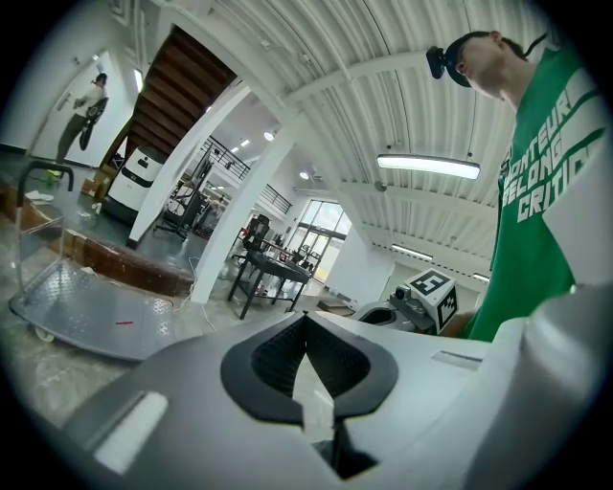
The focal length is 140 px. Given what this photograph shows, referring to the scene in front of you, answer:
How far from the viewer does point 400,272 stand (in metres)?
4.459

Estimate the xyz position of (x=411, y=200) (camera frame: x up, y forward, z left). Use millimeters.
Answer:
(710, 2046, -1746)

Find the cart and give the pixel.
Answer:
(85, 317)

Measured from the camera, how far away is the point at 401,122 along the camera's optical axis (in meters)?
1.182

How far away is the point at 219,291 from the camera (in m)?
1.812

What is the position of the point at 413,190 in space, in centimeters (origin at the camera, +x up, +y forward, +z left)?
(86.6, 200.2, -177.2)

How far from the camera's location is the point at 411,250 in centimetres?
351.9

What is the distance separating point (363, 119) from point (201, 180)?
2776mm

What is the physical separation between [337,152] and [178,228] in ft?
10.312

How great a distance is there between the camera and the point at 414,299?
0.660 feet

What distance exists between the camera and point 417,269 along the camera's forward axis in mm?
4187

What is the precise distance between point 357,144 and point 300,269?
219.9cm

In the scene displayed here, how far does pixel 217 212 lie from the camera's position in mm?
3575

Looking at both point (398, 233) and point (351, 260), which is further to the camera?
point (351, 260)

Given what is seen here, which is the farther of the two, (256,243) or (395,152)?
(256,243)

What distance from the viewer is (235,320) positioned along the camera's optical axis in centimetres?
155.6

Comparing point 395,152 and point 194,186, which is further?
point 194,186

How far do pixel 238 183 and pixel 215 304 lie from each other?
22.296 feet
